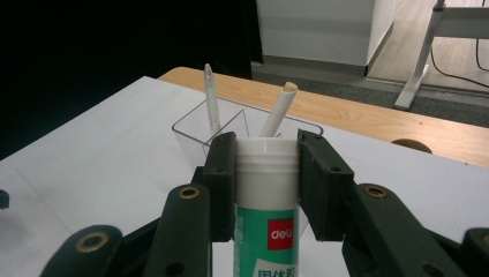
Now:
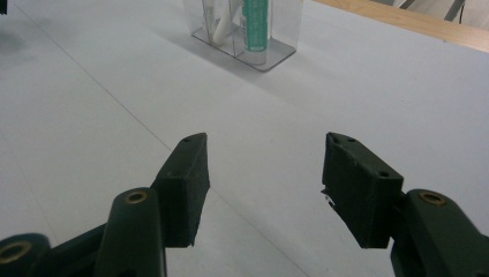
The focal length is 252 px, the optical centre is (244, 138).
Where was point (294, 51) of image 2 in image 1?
hidden
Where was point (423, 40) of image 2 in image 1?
[446, 165]
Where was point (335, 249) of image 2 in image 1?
out of view
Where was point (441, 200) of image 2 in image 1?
on the gripper
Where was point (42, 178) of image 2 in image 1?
out of view
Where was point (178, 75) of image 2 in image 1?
hidden
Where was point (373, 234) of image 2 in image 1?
on the gripper
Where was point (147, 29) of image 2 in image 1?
[155, 188]
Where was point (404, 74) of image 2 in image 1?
[446, 223]
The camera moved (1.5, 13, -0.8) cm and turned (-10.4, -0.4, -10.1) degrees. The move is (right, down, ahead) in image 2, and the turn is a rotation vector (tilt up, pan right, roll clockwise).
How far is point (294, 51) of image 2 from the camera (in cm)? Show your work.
Match in image 1: hidden, so can't triangulate
Depth by eye ≈ 27.5 cm
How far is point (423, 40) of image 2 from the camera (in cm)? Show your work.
Match in image 1: (446, 165)
Lens distortion: small
With the camera's turn undone = (446, 165) rotated by (10.4, 0.4, 10.1) degrees = (442, 154)
Parallax in y = 154 − 40 = 114 px
Pixels from centre = 154 − 138 = 16 px
Depth = (focal length × move down − pixels from centre × move ahead) / parallax = (252 × 13 − 16 × (-0.8)) / 114 = (3276 − (-12.8)) / 114 = 3288.8 / 114 = 28.8 cm
